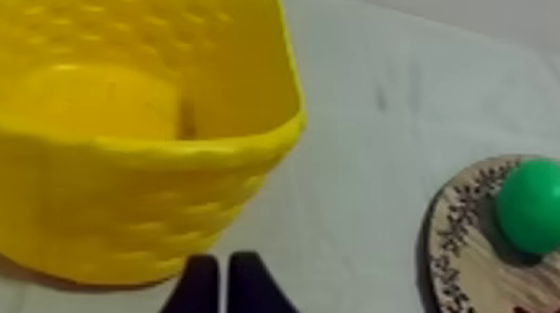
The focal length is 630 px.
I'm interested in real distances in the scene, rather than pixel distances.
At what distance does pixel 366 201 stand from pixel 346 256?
5.9cm

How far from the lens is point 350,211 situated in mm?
430

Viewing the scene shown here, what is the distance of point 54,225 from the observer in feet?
0.916

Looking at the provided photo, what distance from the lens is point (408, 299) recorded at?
15.08 inches

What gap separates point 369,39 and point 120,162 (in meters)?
0.437

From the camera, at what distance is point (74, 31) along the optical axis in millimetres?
445

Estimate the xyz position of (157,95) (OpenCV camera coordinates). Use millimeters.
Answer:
(-91, -46, 464)

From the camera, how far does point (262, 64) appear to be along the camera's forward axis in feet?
1.253

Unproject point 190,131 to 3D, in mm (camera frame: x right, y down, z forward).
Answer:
(-63, -18, 442)

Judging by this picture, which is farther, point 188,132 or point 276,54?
point 188,132

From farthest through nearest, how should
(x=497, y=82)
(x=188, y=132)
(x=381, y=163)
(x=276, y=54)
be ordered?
(x=497, y=82) → (x=381, y=163) → (x=188, y=132) → (x=276, y=54)

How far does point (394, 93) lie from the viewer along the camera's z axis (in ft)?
1.861

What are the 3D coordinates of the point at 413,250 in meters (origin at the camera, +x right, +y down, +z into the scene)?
(0.091, 0.063, 0.417)

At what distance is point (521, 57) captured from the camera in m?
0.724

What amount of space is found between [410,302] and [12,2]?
325 mm

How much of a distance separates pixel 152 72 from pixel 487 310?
0.973ft

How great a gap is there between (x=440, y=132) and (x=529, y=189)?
0.133m

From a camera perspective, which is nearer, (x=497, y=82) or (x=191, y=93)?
(x=191, y=93)

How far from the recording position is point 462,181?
0.477 m

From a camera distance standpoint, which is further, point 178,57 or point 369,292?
point 178,57

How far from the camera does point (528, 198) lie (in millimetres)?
416

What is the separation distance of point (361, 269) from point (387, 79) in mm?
248

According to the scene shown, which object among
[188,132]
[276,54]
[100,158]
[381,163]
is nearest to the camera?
[100,158]
